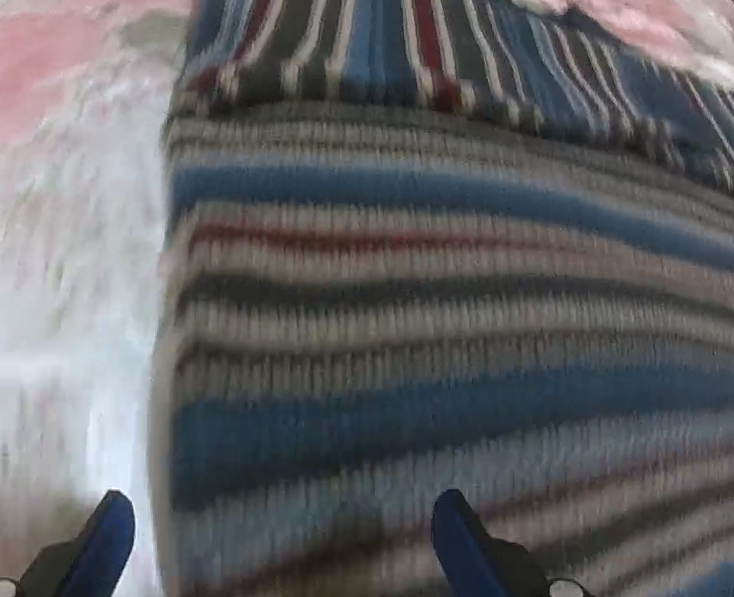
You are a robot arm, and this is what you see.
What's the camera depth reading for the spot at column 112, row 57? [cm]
22.3 centimetres

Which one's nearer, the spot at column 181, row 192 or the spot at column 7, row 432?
The spot at column 7, row 432

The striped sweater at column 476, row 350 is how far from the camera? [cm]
16.8 centimetres

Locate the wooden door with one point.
I don't see a wooden door.

